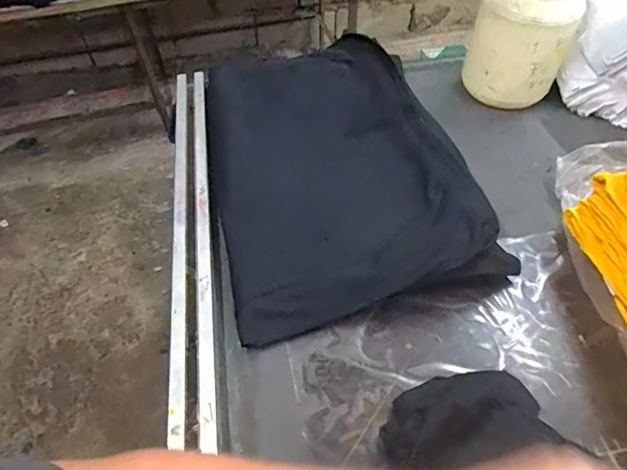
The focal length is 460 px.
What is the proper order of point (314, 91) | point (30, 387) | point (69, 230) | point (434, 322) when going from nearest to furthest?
point (434, 322), point (314, 91), point (30, 387), point (69, 230)

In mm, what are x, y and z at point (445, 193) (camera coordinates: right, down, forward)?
(176, -55, 612)

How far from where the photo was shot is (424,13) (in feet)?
7.633

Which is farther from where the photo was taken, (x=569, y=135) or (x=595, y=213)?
(x=569, y=135)

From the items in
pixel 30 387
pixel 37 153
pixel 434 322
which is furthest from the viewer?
pixel 37 153

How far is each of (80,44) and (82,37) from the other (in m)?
0.086

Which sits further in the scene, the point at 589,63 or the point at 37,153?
the point at 37,153

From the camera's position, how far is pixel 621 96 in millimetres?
786

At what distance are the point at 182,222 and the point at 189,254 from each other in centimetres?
5.2

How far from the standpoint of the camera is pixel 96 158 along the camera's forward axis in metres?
1.959

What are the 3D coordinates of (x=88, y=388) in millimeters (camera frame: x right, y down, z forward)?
(-678, 462, 1378)

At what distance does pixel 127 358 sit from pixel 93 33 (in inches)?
54.06

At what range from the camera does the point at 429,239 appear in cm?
57.4

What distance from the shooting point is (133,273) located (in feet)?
5.292

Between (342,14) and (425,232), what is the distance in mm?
1989

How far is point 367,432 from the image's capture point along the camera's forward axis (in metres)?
0.498

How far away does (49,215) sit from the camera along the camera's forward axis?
5.808 feet

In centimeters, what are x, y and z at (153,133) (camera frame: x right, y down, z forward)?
(-69.9, -44.4, 199.4)

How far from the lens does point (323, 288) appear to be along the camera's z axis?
57.2 centimetres

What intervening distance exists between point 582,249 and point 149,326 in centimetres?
124.3

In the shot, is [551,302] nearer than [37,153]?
Yes

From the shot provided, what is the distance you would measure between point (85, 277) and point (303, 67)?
3.893 feet

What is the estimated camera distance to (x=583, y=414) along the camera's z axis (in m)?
0.514
